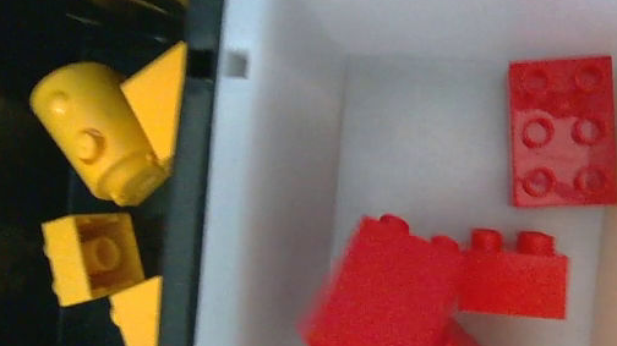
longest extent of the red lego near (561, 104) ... 46 millimetres
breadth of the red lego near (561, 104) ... 31 millimetres
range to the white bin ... 151 millimetres
